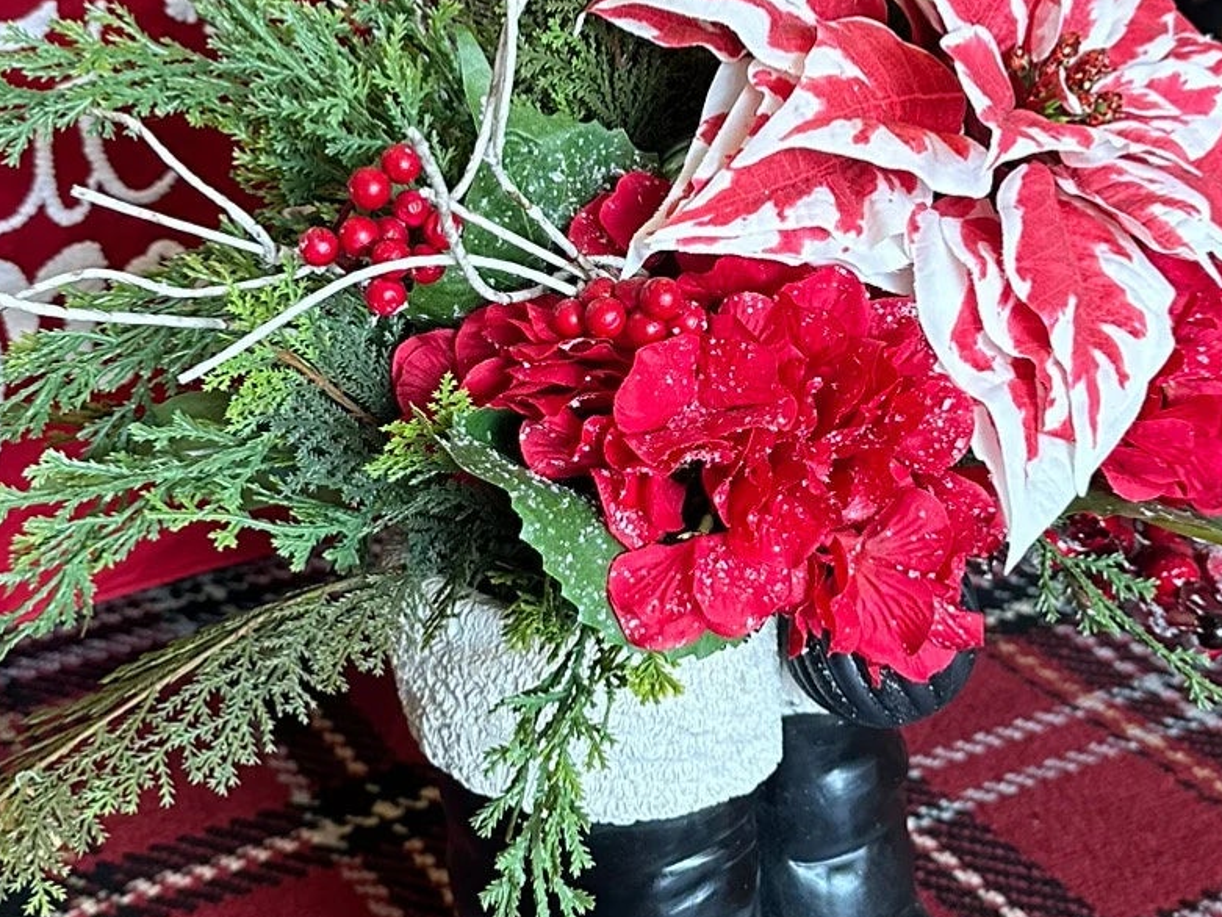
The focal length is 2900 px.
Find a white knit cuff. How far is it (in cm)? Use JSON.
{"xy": [639, 733], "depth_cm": 81.8}
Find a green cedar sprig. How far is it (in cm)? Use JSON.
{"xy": [125, 758], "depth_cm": 81.7}
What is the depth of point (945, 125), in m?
0.789
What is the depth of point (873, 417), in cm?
74.8
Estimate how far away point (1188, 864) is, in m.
1.131
